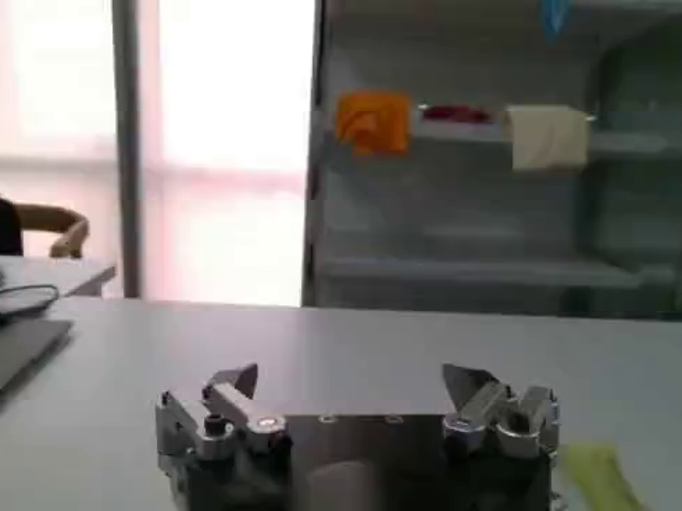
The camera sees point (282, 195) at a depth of 173 cm.
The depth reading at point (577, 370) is 52 cm.
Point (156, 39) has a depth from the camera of 162 cm.
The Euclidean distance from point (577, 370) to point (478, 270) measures 72 cm.
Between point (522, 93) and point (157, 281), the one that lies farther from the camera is point (157, 281).
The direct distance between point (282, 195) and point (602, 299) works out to 115 cm.
